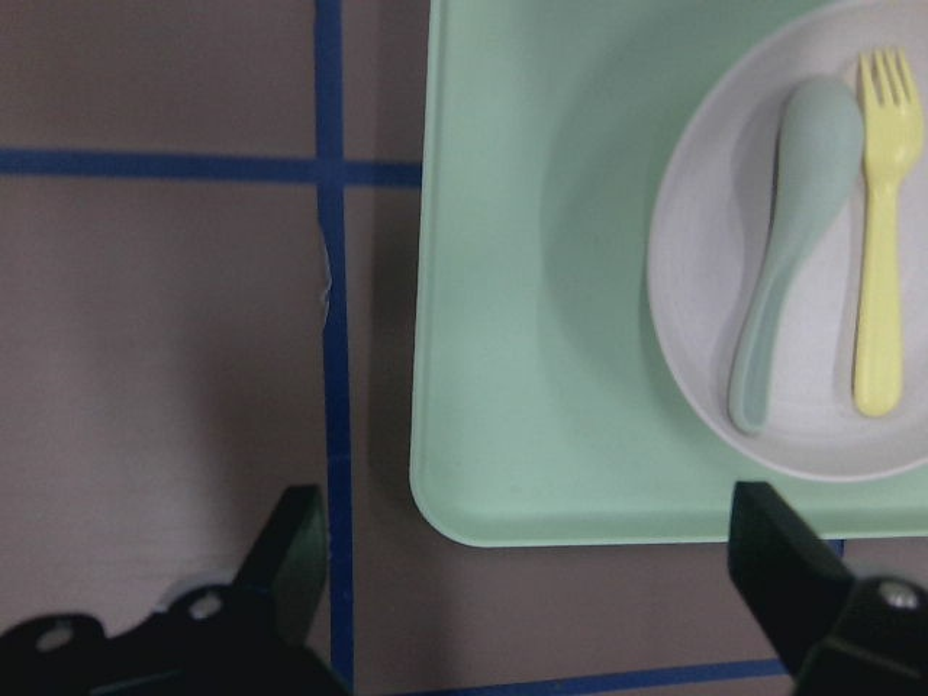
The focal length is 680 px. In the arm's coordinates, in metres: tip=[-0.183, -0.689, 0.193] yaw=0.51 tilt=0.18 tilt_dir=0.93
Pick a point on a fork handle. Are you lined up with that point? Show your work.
Fork handle: at (877, 358)
Going straight down, the gripper lands at: (459, 398)
Gap right in the picture ≈ 0.185 m
Gap up in the picture ≈ 0.012 m
Picture right, in the arm's axes = (cos(yaw), sin(yaw)) = (cos(0.51), sin(0.51)) = (0.873, 0.488)
Picture up, in the arm's axes = (-sin(yaw), cos(yaw)) = (-0.488, 0.873)
Move = gap right × picture right + gap up × picture up = 0.185 × (0.873, 0.488) + 0.012 × (-0.488, 0.873) = (0.156, 0.101) m
Goal = tip + move = (-0.183, -0.689) + (0.156, 0.101) = (-0.027, -0.588) m
Distance to move = √(0.156² + 0.101²) = 0.186 m
Lined up (within 0.02 m)? 0.186 ≥ 0.02, so no
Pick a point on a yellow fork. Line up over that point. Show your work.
Yellow fork: at (893, 123)
Going straight down, the gripper lands at: (459, 398)
Gap right in the picture ≈ 0.171 m
Gap up in the picture ≈ 0.108 m
Picture right, in the arm's axes = (cos(yaw), sin(yaw)) = (cos(0.51), sin(0.51)) = (0.873, 0.488)
Picture up, in the arm's axes = (-sin(yaw), cos(yaw)) = (-0.488, 0.873)
Move = gap right × picture right + gap up × picture up = 0.171 × (0.873, 0.488) + 0.108 × (-0.488, 0.873) = (0.097, 0.178) m
Goal = tip + move = (-0.183, -0.689) + (0.097, 0.178) = (-0.086, -0.511) m
Distance to move = √(0.097² + 0.178²) = 0.203 m
Lined up already (within 0.02 m)? 0.203 ≥ 0.02, so no
